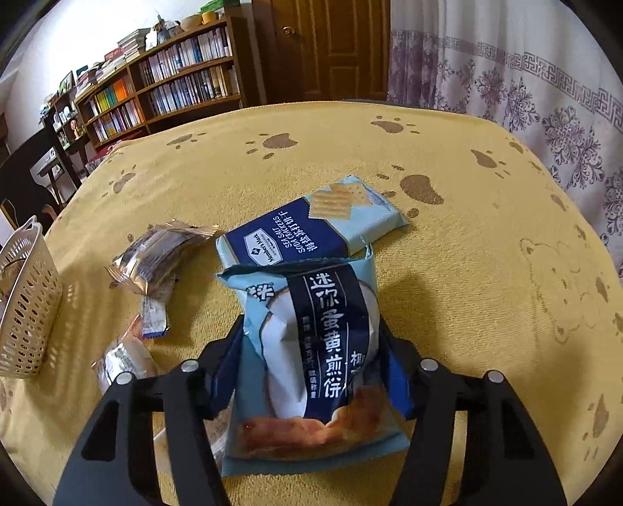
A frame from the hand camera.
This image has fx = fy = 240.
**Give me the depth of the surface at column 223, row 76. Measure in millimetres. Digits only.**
1046

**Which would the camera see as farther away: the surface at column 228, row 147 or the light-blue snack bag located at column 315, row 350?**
surface at column 228, row 147

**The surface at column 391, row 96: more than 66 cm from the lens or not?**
yes

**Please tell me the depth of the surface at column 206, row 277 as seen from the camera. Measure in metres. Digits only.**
0.151

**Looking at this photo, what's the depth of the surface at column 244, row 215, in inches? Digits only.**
7.3

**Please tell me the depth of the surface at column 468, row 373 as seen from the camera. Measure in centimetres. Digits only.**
9.9

